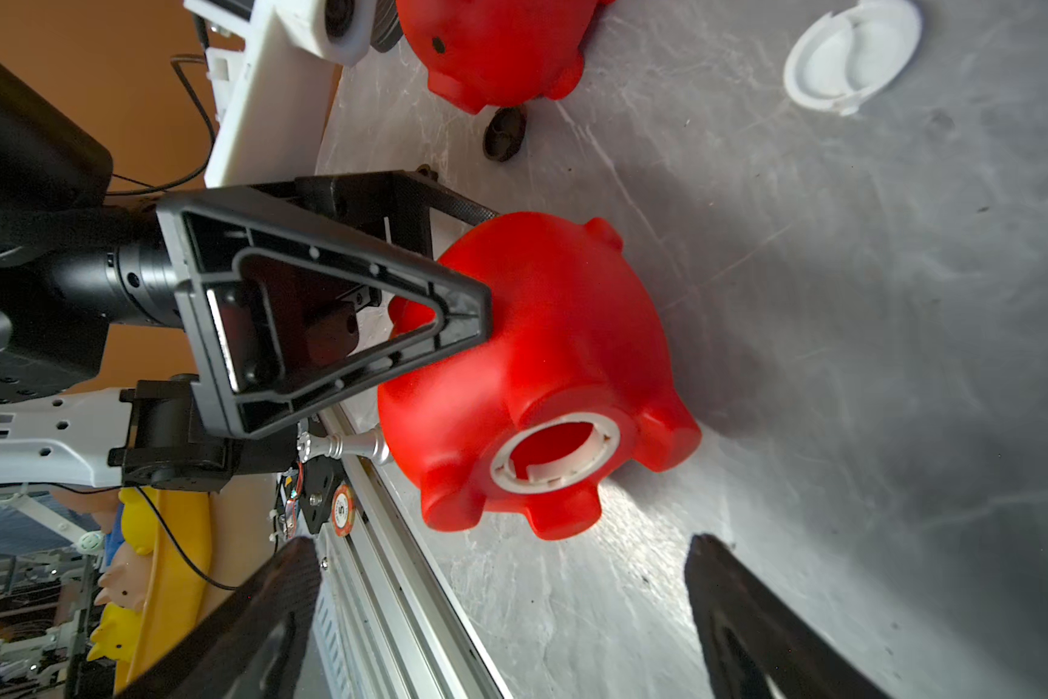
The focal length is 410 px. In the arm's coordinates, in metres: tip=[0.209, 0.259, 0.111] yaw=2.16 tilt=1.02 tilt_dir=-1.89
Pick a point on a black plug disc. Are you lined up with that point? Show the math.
Black plug disc: pixel (503, 132)
Where the gripper would land if lowered straight down: (683, 514)
Offset right in the picture ≈ -0.090 m
Offset up in the picture ≈ 0.213 m
Picture right, in the arm's axes = (cos(yaw), sin(yaw)) = (cos(2.16), sin(2.16)) = (-0.556, 0.831)
Picture up, in the arm's axes = (-sin(yaw), cos(yaw)) = (-0.831, -0.556)
Move = offset right × picture right + offset up × picture up = -0.090 × (-0.556, 0.831) + 0.213 × (-0.831, -0.556) = (-0.127, -0.193) m
Target = tip + move = (0.209, 0.259) + (-0.127, -0.193) = (0.082, 0.066) m
Distance to move = √((-0.127)² + (-0.193)²) = 0.231 m
Lined up (within 0.02 m)? 0.231 ≥ 0.02, so no
